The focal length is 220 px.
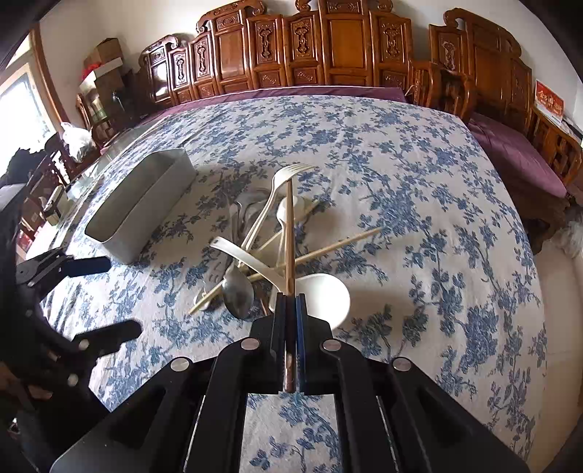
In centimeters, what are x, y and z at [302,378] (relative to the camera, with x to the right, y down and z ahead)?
(0.4, 4.5, 6.7)

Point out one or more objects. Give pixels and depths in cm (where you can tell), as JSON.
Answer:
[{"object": "white fork", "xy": [281, 178], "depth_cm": 21.7}, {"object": "metal spoon", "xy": [237, 291], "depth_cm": 20.4}, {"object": "empty metal tray", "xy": [146, 226], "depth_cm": 27.0}, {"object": "white ladle", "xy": [324, 295]}, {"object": "brown chopstick", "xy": [289, 226], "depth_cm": 18.1}]

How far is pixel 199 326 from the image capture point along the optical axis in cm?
19.8

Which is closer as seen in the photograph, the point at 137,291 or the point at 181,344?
the point at 181,344

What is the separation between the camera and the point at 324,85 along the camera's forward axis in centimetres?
99.8

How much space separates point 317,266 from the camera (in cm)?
22.1

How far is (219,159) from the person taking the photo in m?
0.378

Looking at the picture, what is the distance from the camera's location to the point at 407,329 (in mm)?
168

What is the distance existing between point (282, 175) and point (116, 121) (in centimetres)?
198.0

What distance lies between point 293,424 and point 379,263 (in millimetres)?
169

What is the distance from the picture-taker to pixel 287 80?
1.035 metres

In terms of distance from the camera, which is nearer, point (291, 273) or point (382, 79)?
point (291, 273)

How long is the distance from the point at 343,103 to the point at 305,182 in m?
0.354

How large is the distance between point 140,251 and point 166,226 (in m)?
0.055

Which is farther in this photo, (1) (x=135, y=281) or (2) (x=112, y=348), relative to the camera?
(1) (x=135, y=281)

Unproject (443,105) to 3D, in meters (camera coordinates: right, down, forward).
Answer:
(0.590, -0.541, 0.584)

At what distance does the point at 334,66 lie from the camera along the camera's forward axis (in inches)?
35.39

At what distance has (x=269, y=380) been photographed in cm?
6.7
